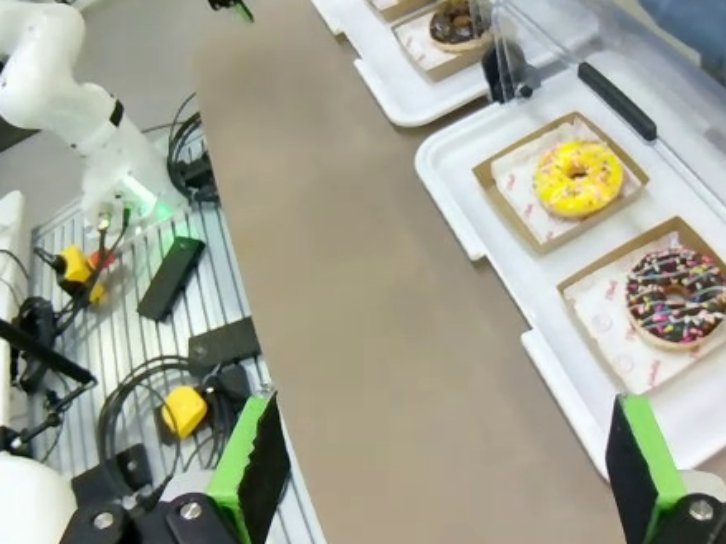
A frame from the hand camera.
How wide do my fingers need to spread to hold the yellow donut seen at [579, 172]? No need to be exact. 9 centimeters
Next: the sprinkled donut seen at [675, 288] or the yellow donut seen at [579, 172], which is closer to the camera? The sprinkled donut
